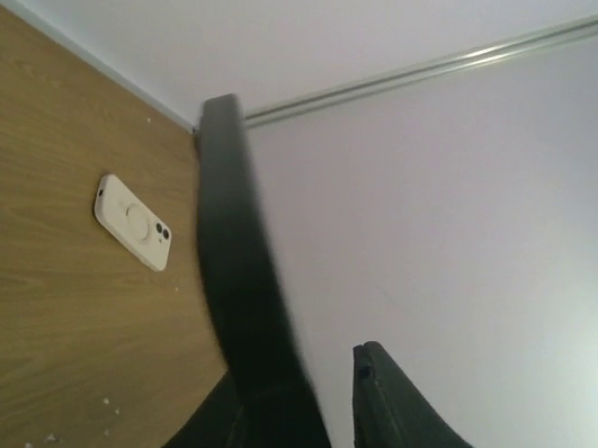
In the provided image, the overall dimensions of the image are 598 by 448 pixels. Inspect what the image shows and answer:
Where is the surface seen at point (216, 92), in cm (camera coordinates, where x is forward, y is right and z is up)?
(81.3, -15.1, 24.2)

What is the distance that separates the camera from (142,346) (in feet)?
1.901

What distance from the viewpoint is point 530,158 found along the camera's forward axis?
2.647 feet

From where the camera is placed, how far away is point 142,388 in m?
0.561

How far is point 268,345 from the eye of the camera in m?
0.061

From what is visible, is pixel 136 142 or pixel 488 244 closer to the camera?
pixel 136 142

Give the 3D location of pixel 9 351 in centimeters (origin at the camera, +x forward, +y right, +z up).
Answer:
(39.4, -25.3, -11.2)

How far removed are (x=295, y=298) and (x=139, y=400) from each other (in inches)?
15.13

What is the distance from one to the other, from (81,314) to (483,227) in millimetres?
672

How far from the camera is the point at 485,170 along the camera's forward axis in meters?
0.824

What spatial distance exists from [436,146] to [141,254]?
1.883ft

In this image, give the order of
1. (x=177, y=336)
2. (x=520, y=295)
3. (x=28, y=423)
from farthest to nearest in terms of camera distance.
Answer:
1. (x=520, y=295)
2. (x=177, y=336)
3. (x=28, y=423)

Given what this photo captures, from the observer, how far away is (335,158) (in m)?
0.896

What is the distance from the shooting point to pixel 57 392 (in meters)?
0.434

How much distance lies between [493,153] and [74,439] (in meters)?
0.783

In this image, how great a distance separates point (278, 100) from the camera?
89.1 centimetres

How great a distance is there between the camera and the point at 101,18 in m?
0.564

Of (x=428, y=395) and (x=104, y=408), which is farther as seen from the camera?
(x=428, y=395)

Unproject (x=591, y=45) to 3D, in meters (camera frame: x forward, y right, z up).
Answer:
(0.809, 0.559, 0.340)

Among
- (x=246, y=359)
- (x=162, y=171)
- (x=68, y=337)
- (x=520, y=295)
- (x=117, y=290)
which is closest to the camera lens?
(x=246, y=359)

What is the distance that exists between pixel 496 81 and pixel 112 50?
686 mm

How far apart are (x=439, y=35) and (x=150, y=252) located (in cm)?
60.6

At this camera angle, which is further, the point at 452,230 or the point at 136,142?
the point at 452,230
